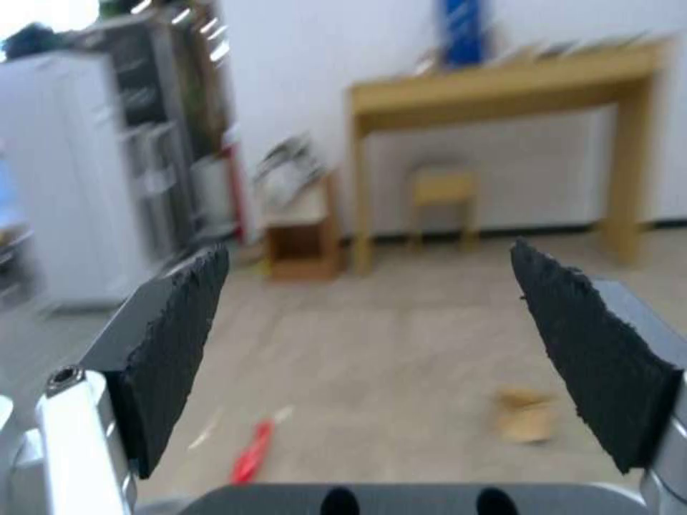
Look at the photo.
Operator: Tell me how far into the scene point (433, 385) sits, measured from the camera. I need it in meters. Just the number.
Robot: 1.228
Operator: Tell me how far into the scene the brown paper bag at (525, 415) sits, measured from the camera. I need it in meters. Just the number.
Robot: 1.008
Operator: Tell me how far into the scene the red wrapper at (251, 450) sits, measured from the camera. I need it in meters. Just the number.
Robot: 1.048
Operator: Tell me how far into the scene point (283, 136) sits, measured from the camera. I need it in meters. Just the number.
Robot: 2.299
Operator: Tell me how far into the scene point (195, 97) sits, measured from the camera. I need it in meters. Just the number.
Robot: 2.961
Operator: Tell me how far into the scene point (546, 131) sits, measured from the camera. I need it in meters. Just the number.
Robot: 2.085
